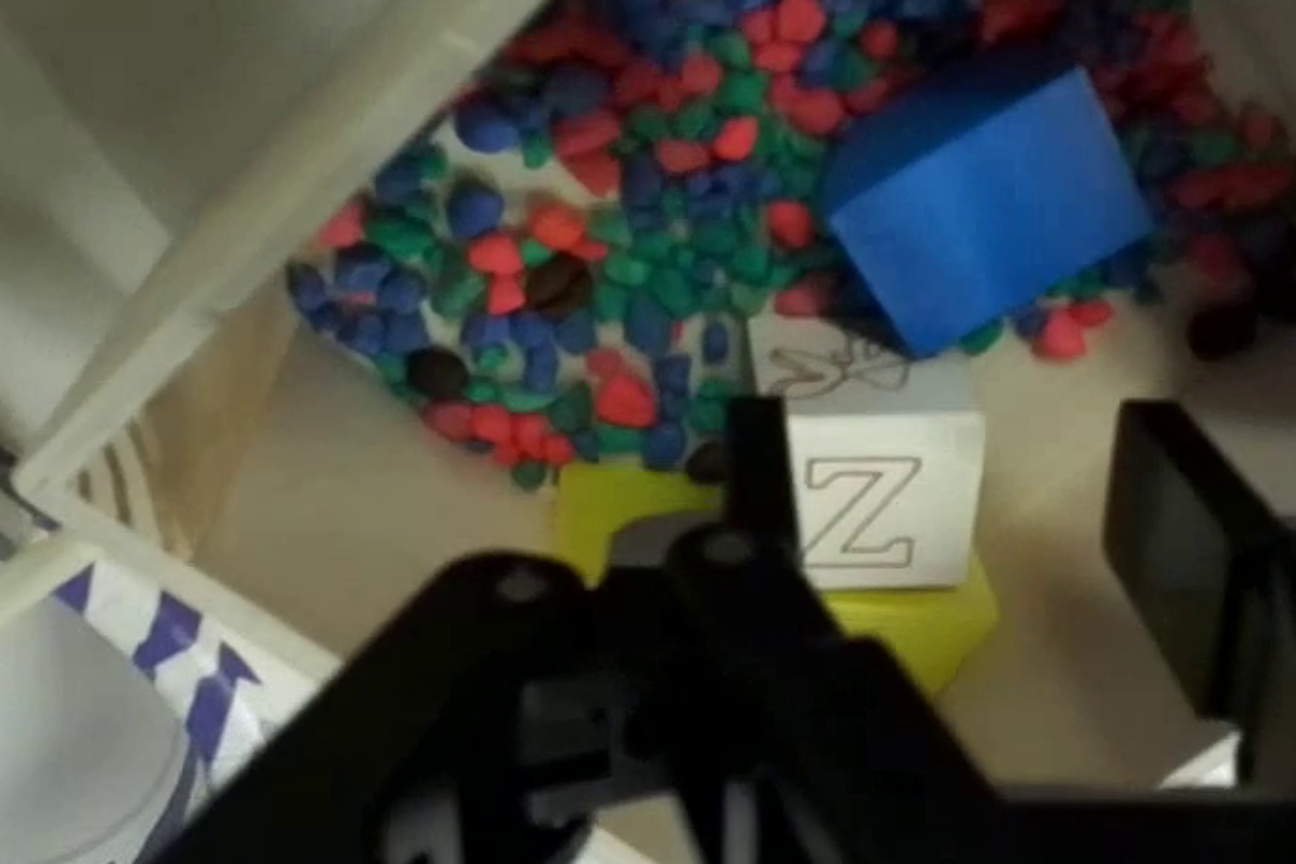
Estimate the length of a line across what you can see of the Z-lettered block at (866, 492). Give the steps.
Physical span ≈ 3.5 cm
Endpoints: (866, 339), (866, 588)
Span in pixels = 588 − 339 = 249 px
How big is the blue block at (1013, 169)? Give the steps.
Physical span ≈ 3.6 cm
Endpoints: (849, 261), (1104, 119)
Span in pixels = √((1104 − 849)² + (261 − 119)²) = 292 px
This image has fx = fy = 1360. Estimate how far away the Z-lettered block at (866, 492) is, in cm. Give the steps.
Depth = focal length × physical span ÷ span in pixels = 1360 × 3.5 ÷ 249 = 19.1 cm
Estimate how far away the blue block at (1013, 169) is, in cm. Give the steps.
Depth = focal length × physical span ÷ span in pixels = 1360 × 3.6 ÷ 292 = 16.8 cm
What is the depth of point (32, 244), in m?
0.194
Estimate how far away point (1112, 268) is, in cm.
19.5
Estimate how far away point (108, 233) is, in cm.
19.3
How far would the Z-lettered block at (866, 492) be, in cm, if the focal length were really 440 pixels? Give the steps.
Depth = focal length × physical span ÷ span in pixels = 440 × 3.5 ÷ 249 = 6.2 cm
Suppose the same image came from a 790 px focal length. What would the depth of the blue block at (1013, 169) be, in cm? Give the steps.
Depth = focal length × physical span ÷ span in pixels = 790 × 3.6 ÷ 292 = 9.7 cm
